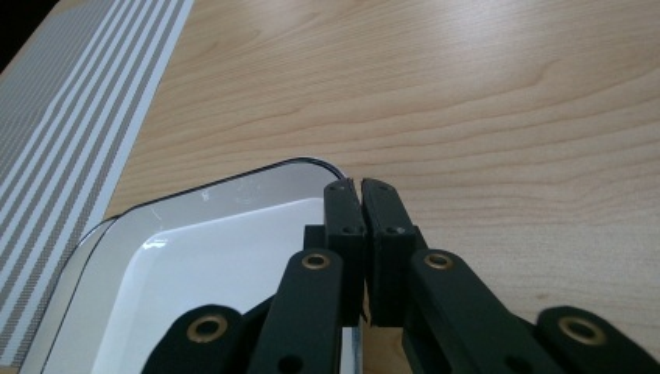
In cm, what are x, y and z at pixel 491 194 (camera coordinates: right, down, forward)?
(6.8, 0.3, 14.1)

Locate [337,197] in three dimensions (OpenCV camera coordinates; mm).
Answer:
(2, 3, 93)

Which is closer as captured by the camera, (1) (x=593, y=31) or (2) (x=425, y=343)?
(2) (x=425, y=343)

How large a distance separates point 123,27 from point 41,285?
0.296m

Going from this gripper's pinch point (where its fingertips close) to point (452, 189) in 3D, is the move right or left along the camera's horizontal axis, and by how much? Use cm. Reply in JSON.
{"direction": "right", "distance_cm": 4.5}

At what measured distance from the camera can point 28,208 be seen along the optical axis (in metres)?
0.264

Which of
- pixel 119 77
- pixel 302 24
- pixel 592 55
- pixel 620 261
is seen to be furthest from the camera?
pixel 119 77

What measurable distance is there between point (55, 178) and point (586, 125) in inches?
13.97

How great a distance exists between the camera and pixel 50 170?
280 millimetres

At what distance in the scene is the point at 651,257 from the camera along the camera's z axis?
11.2 cm

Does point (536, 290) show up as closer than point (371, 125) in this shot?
Yes

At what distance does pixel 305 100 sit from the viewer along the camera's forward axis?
0.689 feet

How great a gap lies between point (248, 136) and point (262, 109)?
0.021 metres

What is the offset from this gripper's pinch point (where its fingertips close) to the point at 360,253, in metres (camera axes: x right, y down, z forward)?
(-0.002, 0.008, -0.036)

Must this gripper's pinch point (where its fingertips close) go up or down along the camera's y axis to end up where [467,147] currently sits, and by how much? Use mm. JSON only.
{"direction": "up", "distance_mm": 25}

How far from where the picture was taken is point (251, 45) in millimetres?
264

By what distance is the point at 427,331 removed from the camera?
0.224 ft

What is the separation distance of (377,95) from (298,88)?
0.057 meters

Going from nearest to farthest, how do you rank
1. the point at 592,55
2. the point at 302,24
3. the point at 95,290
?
the point at 592,55 → the point at 95,290 → the point at 302,24

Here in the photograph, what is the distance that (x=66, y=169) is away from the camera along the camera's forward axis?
27.3 centimetres

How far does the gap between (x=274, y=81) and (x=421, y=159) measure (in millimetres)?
122

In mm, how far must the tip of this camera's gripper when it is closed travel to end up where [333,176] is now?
39

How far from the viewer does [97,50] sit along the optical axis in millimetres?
371

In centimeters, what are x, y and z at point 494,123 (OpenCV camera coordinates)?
(7.7, -2.9, 15.7)

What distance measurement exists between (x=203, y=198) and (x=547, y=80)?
0.179 m

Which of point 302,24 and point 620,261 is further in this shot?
point 302,24

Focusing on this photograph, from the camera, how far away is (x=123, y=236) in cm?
19.0
